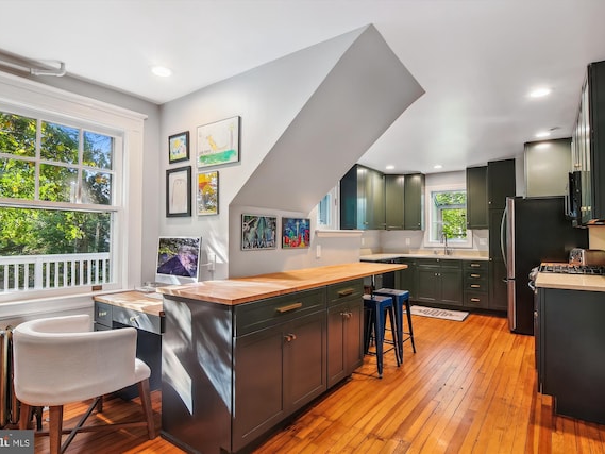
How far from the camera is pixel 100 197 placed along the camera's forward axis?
2.86 metres

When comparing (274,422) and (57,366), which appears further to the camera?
(274,422)

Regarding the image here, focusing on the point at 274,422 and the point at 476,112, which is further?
the point at 476,112

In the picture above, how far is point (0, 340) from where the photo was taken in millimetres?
2077

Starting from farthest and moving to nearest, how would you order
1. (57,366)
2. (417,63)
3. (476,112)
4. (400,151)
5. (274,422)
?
(400,151), (476,112), (417,63), (274,422), (57,366)

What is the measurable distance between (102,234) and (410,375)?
2.89 metres

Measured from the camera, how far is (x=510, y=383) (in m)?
2.92

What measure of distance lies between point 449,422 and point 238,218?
2032 millimetres

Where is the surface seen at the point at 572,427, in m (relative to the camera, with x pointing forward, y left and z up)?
(2.25, -1.74, -1.29)

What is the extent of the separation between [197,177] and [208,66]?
0.84 meters

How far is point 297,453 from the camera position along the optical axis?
6.40 feet

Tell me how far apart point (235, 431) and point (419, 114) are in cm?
313

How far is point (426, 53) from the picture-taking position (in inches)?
93.0

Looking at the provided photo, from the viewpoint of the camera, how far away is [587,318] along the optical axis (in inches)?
90.0

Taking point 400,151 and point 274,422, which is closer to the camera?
point 274,422

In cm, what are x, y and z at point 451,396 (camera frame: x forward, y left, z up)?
(268, -114, -129)

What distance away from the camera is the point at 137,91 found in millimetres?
2882

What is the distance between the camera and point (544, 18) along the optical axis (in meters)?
2.00

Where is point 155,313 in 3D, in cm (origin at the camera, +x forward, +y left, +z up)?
(215, 91, -53)

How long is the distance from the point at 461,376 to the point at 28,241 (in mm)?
3598

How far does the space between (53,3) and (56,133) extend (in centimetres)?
108

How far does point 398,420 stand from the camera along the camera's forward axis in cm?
231

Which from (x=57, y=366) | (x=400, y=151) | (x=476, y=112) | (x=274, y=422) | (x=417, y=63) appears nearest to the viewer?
(x=57, y=366)
